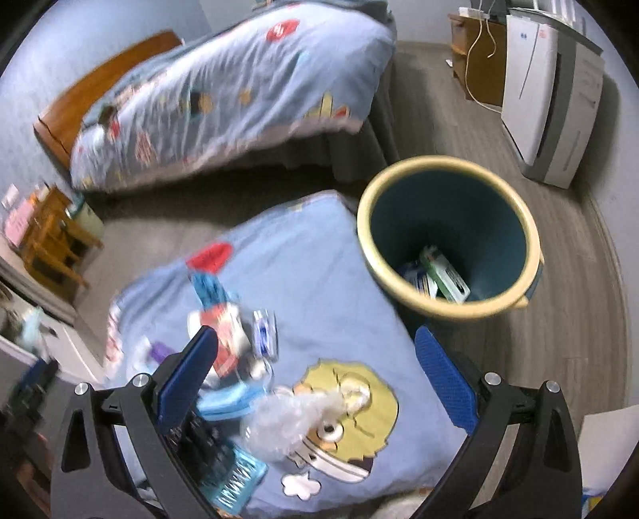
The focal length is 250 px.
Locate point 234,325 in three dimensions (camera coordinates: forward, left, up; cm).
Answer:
(27.4, 9.7, -7.6)

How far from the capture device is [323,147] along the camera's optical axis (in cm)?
51.4

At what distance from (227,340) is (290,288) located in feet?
0.343

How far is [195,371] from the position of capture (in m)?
0.083

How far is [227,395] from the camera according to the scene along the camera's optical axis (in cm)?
22.7

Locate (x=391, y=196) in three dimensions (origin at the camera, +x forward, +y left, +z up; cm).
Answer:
(35.8, -11.6, 10.0)

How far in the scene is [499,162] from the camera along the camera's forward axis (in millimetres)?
642

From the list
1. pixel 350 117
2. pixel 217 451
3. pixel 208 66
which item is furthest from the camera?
pixel 208 66

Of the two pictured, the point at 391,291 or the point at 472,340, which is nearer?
the point at 391,291

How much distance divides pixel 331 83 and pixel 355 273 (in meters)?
0.281

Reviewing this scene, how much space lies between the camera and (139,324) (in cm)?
34.8

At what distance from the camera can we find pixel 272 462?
20.3 cm

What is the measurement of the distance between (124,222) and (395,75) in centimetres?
190.2

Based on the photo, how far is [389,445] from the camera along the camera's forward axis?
0.623 ft

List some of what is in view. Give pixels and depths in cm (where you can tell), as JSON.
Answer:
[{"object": "white-green box", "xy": [445, 274], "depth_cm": 45.0}, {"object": "blue cartoon-print cloth", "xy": [316, 280], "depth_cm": 31.2}, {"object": "white appliance", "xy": [551, 96]}]

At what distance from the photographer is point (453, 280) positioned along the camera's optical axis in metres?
0.449

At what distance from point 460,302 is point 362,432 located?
0.337m

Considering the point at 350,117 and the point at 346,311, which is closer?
the point at 346,311
